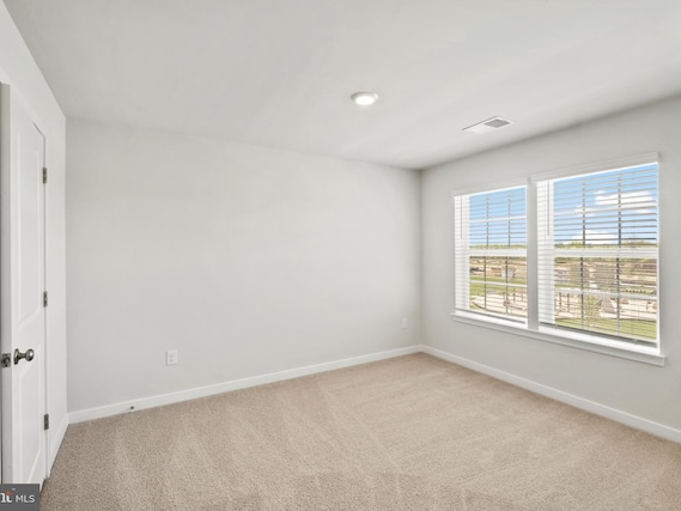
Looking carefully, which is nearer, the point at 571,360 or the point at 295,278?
the point at 571,360

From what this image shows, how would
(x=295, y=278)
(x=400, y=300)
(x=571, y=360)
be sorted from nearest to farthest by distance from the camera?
1. (x=571, y=360)
2. (x=295, y=278)
3. (x=400, y=300)

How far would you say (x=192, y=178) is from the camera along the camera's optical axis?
3.27 metres

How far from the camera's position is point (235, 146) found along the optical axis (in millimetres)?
3459

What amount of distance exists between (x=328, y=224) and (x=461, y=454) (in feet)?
8.31

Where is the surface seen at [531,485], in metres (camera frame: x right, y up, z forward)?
(1.11, -1.33, 2.08)

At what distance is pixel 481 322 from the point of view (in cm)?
391

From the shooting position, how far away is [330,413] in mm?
3000

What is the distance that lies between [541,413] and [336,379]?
1873 millimetres

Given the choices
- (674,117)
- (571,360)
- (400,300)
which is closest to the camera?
(674,117)

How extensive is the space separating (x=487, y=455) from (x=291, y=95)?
2761mm

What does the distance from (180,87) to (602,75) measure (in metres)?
2.66

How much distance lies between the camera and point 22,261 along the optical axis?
1688 mm

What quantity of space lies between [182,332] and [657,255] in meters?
3.86

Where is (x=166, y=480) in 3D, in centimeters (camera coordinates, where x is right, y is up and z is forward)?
(-104, -135, 214)

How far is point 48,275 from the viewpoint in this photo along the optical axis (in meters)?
2.22

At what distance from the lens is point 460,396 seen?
3.30 m

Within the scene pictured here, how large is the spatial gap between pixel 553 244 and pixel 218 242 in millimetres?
3125

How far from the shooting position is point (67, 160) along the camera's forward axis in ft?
9.15

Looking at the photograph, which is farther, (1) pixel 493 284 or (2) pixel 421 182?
(2) pixel 421 182

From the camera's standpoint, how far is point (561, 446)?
8.10 feet

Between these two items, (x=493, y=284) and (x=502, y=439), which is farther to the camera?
(x=493, y=284)

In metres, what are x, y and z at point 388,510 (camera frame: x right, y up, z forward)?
(0.25, -1.34, 1.89)
